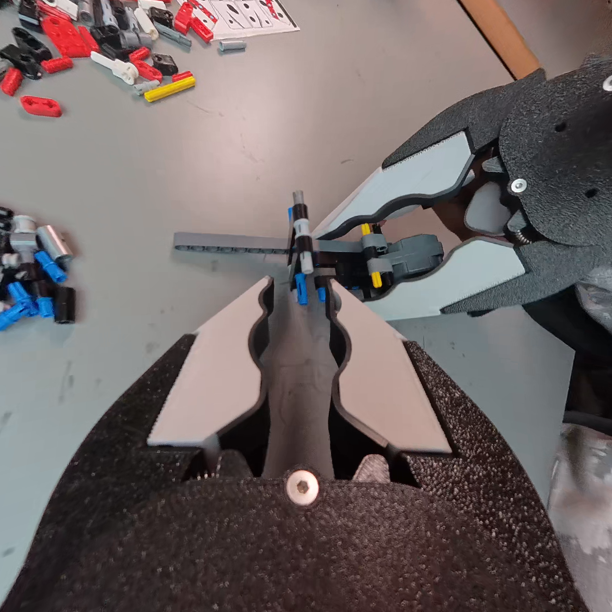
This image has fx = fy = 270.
> Checking: how far is the surface at (402, 139) from my camera right now?
a: 19.0 inches b: 11.3 inches c: 53.8 inches d: 32.0 inches
b
> Is the surface at (77, 494) nearer the camera than the surface at (115, 187) is?
a: Yes b: No
a
> Can you tell how far the surface at (158, 193) is from the camera?
a: 12.7 inches b: 3.1 inches c: 6.2 inches
c
> What's the depth of the surface at (525, 390) in this frame?
a: 2.7 inches b: 10.2 inches c: 19.9 inches d: 5.3 inches
b
> What's the camera depth reading for the surface at (363, 168)?
a: 1.2 inches b: 2.5 inches c: 9.8 inches d: 4.9 inches
c
> What is the direct line distance between the surface at (115, 187) and the surface at (158, 193)?
a: 3.0 inches b: 0.8 inches c: 5.6 inches d: 1.6 inches
b
